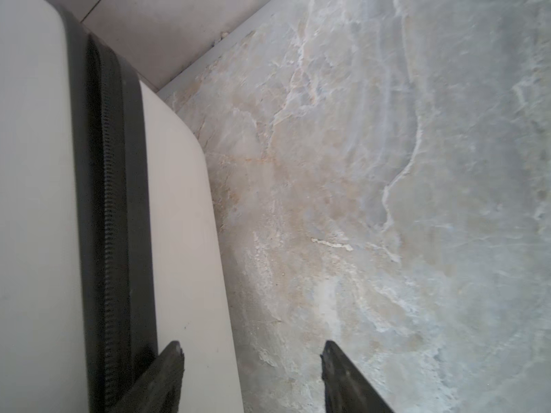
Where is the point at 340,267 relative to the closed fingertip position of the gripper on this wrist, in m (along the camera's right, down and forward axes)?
(0.056, -0.017, 0.072)

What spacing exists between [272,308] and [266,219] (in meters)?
0.06

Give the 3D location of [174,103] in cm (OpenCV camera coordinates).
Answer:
(-10.7, -10.0, 23.7)

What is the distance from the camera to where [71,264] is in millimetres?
69

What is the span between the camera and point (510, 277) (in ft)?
0.45

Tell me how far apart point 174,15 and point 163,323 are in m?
0.26

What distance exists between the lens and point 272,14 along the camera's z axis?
0.21 metres

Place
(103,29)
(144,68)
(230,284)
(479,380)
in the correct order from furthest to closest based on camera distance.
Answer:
(144,68)
(103,29)
(230,284)
(479,380)

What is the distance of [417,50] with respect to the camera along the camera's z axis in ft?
0.56

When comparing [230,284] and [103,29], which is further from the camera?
[103,29]

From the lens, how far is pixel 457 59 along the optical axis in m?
0.16

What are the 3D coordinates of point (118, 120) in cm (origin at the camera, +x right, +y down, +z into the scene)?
(-6.9, -3.5, 9.6)

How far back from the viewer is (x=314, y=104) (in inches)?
7.35

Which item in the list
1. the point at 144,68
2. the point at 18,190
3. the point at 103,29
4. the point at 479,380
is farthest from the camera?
the point at 144,68

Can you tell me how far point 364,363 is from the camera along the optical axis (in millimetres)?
148

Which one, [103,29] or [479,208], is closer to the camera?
[479,208]

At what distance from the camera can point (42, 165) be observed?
0.07m

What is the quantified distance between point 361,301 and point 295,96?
0.15 meters

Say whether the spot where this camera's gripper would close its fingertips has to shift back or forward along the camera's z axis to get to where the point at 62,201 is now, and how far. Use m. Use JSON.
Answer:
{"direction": "back", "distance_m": 0.018}

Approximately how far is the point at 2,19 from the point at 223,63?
6.65 inches

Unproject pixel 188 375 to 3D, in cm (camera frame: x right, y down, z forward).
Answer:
(-4.2, 7.6, 10.3)

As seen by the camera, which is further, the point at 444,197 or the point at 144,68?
the point at 144,68

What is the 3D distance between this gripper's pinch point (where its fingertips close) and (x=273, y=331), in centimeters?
8.5

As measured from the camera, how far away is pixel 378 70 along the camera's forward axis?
0.577 ft

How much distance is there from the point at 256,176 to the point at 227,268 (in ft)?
0.25

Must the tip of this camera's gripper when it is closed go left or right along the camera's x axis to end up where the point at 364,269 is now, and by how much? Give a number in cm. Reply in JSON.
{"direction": "right", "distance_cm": 7.0}

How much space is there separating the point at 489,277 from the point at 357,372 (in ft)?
0.36
